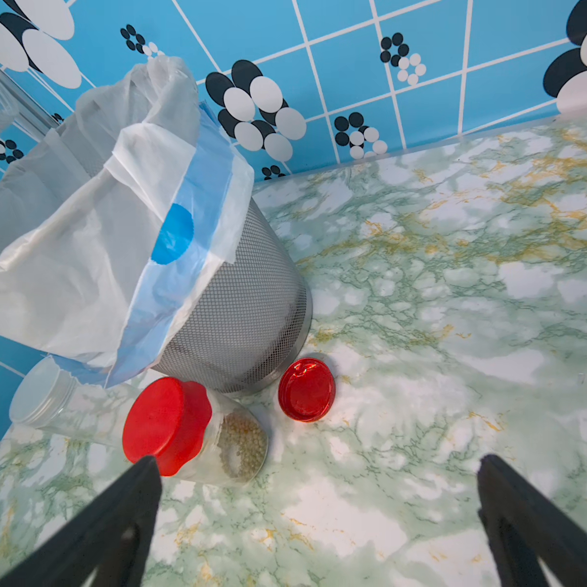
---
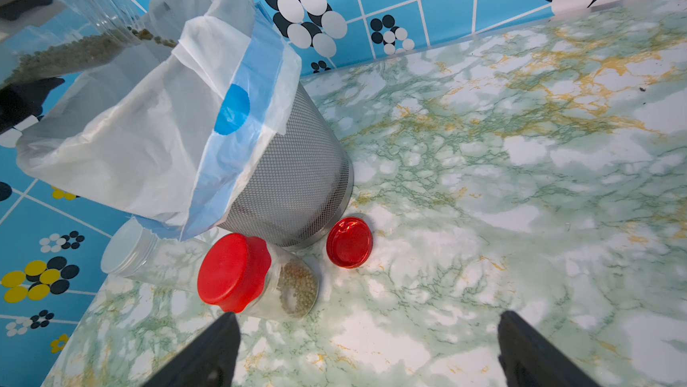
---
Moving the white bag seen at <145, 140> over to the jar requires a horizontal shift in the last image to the right.
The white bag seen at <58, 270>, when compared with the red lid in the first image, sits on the left.
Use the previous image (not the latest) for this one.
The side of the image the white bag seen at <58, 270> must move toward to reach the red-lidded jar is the right.
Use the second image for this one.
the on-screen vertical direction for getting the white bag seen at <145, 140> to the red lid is down
